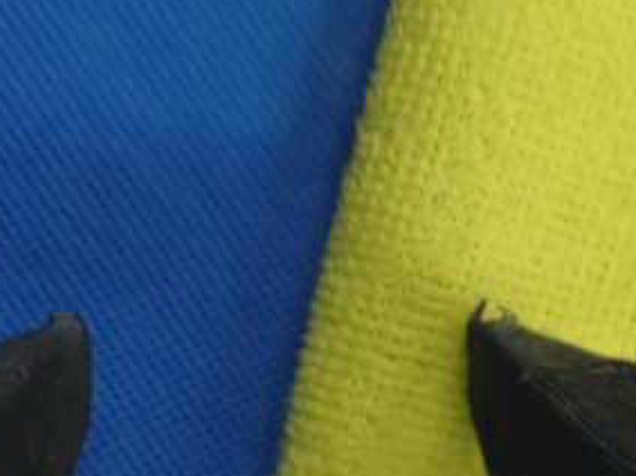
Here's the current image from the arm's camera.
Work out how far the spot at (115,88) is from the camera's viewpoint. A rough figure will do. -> About 16 cm from the camera.
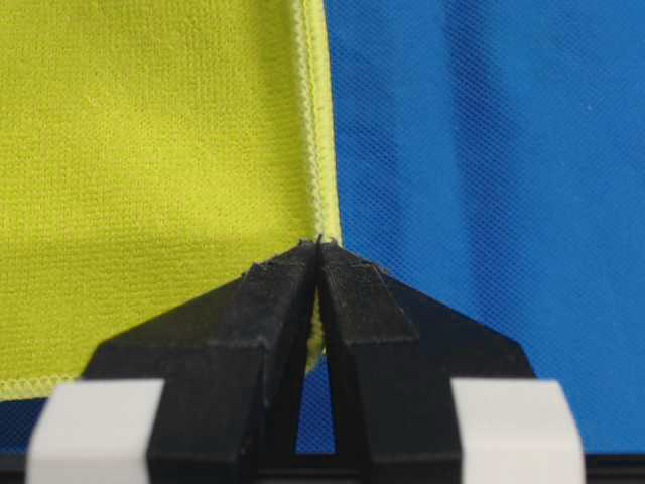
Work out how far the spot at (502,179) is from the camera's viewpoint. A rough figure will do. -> About 17 cm from the camera.
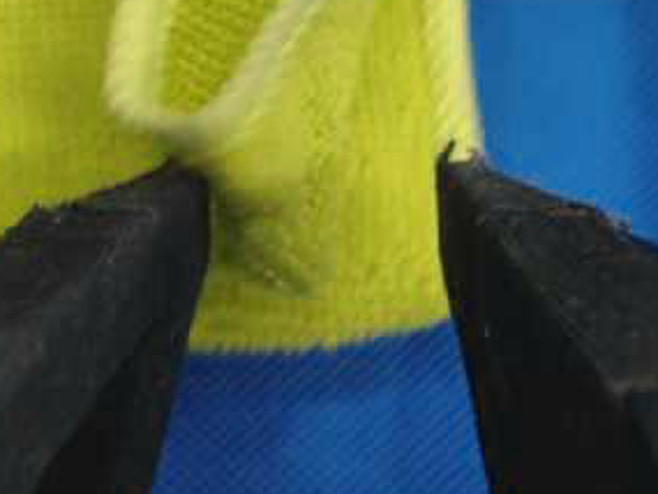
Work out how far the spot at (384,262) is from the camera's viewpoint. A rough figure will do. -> About 18 cm from the camera.
